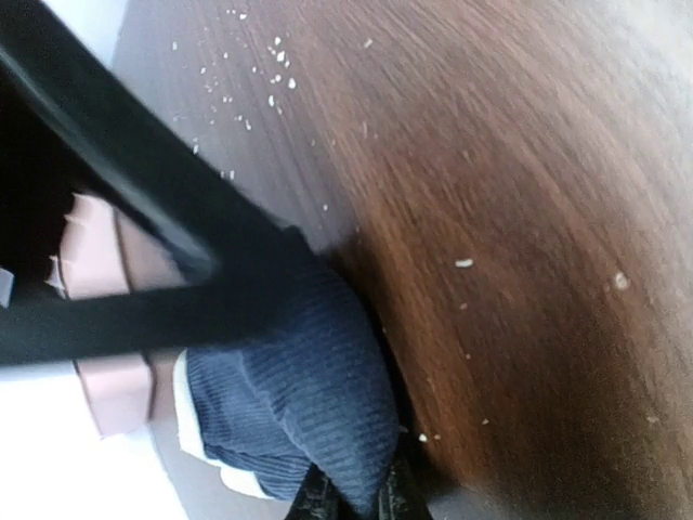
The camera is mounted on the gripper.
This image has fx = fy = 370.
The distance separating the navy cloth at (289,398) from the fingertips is 4 centimeters.
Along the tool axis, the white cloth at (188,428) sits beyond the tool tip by 4 centimeters.
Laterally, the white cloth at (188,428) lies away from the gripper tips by 8 centimeters left.
